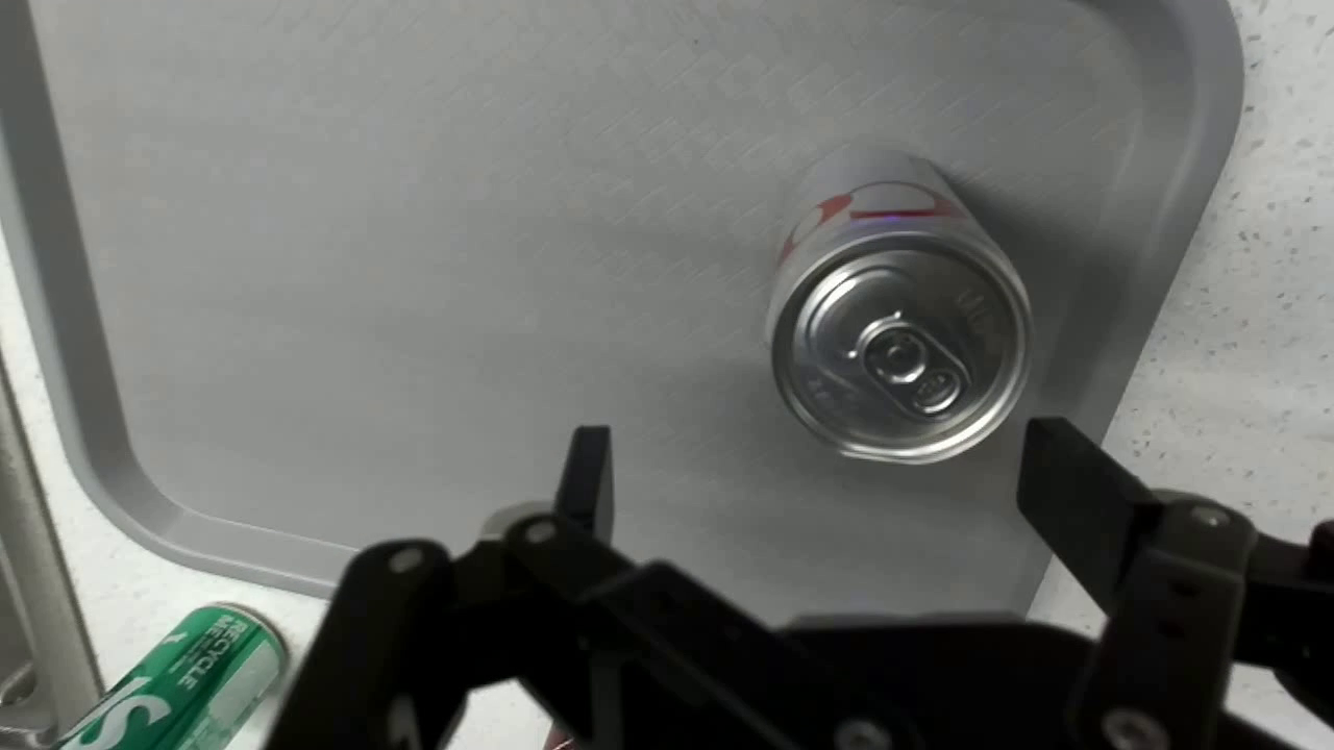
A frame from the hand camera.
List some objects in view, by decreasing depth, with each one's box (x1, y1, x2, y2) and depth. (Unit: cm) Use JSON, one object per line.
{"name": "metal sink", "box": [0, 367, 100, 750], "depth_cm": 44.1}
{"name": "green soda can", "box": [56, 604, 287, 750], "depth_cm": 34.4}
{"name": "gray plastic tray", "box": [0, 0, 1242, 620], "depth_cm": 29.5}
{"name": "silver soda can", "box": [766, 146, 1033, 464], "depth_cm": 15.6}

